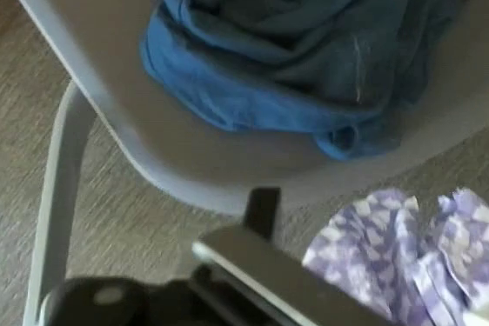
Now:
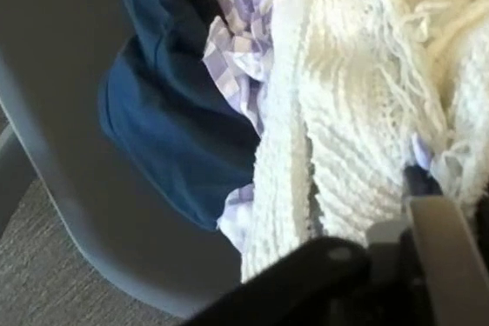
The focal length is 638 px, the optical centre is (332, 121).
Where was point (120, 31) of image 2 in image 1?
[148, 2]
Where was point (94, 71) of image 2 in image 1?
[134, 31]
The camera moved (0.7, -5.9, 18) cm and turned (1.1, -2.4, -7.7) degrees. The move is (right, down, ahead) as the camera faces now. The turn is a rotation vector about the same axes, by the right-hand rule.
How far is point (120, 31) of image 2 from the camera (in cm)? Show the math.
Match in image 1: (148, 2)
Lens distortion: small
Corrected for the turn = (148, 2) rotated by (-1.1, 2.4, 7.7) degrees = (194, -6)
Disparity in x = 194 - 120 = 74 px
Pixels from centre = 194 - 332 = -138 px
Depth = (focal length * move right - pixels from centre * move ahead) / disparity = (638 * 0.7 - (-138) * 18) / 74 = (446.6 - (-2484)) / 74 = 2930.6 / 74 = 39.6 cm
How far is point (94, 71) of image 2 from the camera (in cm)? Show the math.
Match in image 1: (134, 31)
Lens distortion: small
Corrected for the turn = (134, 31) rotated by (-1.1, 2.4, 7.7) degrees = (176, 21)
Disparity in x = 176 - 94 = 82 px
Pixels from centre = 176 - 332 = -156 px
Depth = (focal length * move right - pixels from centre * move ahead) / disparity = (638 * 0.7 - (-156) * 18) / 82 = (446.6 - (-2808)) / 82 = 3254.6 / 82 = 39.7 cm
